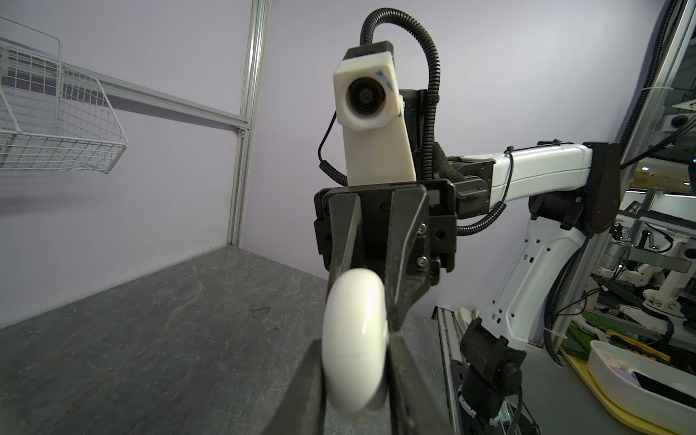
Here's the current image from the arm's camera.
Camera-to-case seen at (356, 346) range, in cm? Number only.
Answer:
7.7
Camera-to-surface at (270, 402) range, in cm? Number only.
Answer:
36.9
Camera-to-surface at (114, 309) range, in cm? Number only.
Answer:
46.7
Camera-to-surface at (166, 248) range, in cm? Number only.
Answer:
65.2
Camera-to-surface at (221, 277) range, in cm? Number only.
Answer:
64.1
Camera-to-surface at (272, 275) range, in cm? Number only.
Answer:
70.7
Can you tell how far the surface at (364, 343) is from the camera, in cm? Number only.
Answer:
7.8
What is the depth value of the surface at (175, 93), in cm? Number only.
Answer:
57.5
